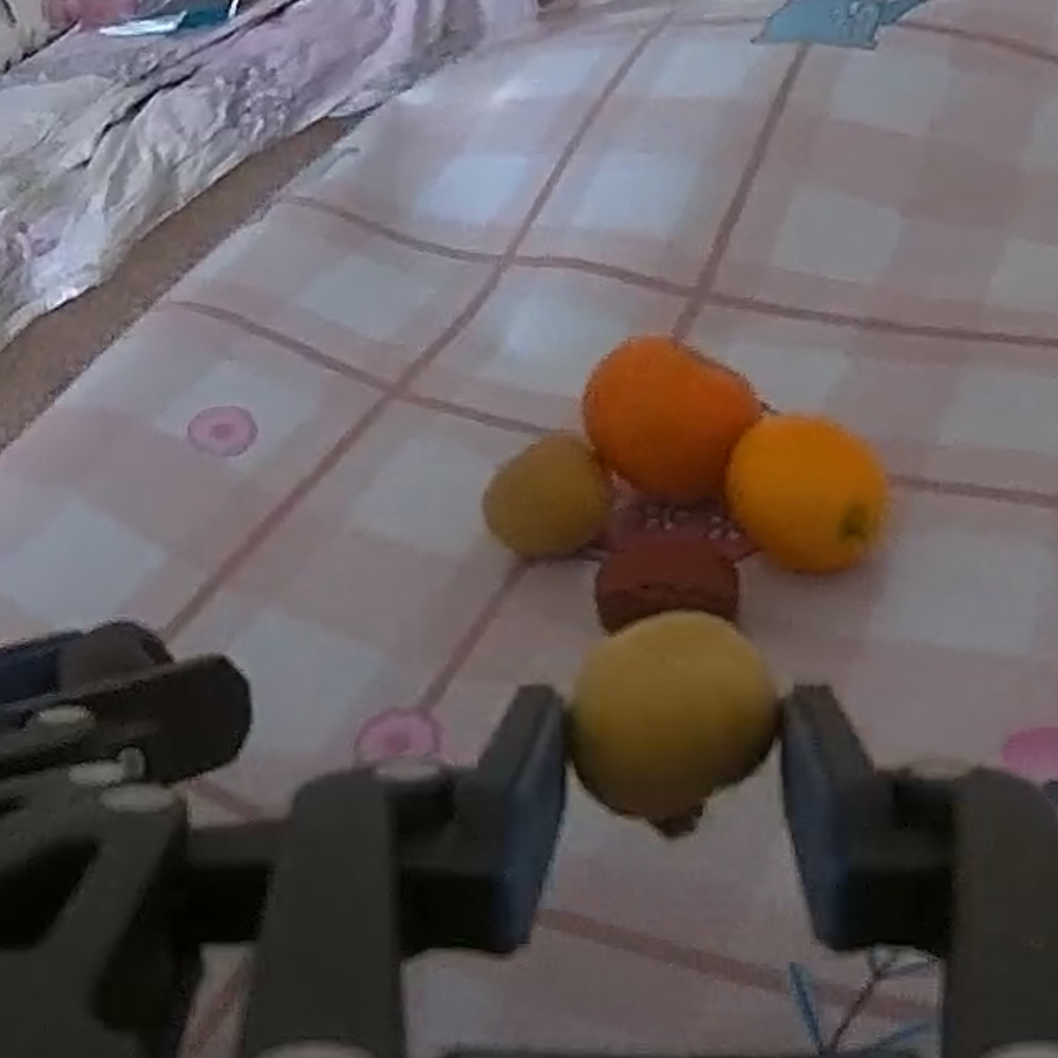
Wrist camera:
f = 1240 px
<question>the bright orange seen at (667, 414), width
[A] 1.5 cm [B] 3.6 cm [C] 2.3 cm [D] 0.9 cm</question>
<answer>B</answer>
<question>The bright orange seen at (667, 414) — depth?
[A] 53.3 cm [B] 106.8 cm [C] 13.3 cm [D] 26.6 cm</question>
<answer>D</answer>
